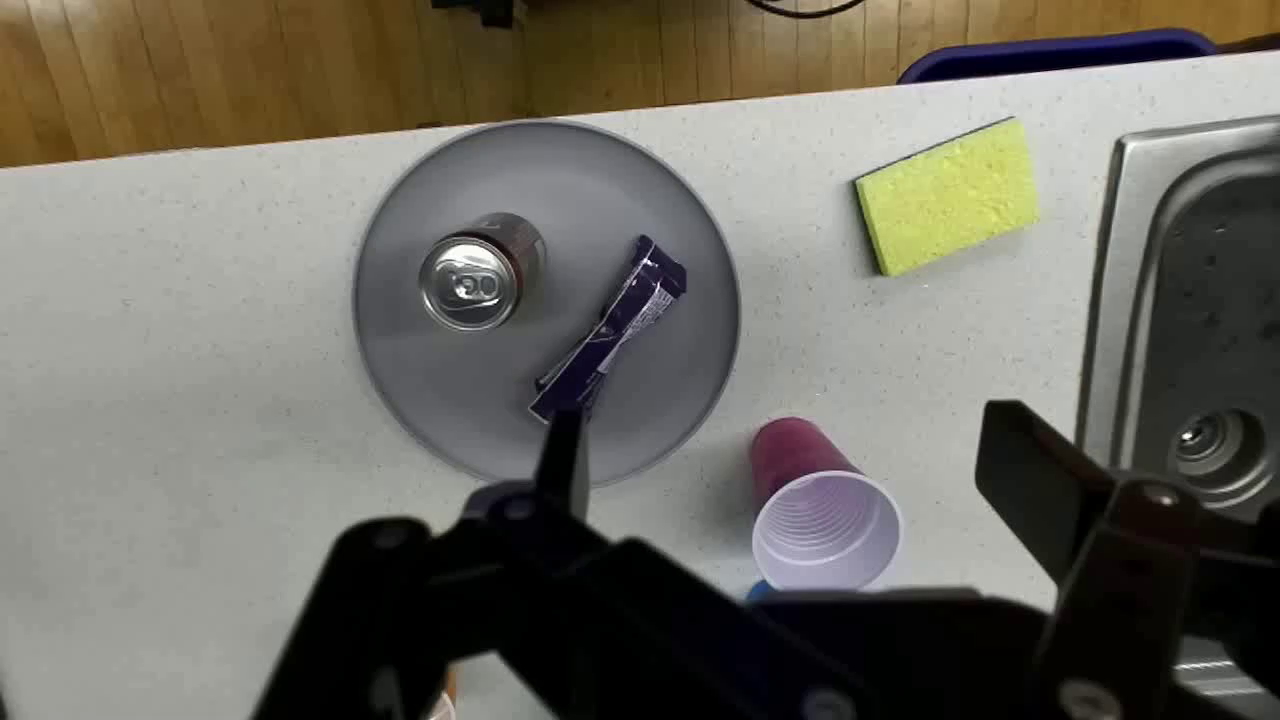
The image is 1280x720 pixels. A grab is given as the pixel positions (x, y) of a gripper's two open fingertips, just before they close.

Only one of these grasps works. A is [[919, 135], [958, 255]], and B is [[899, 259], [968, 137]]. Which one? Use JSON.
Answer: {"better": "A", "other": "too_narrow"}

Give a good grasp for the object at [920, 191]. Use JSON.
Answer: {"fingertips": [[924, 131], [957, 258]]}

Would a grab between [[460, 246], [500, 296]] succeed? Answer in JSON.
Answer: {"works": false, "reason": "too_narrow"}

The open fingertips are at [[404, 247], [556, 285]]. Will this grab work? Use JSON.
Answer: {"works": true}

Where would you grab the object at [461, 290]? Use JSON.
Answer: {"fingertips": [[427, 226], [530, 315]]}

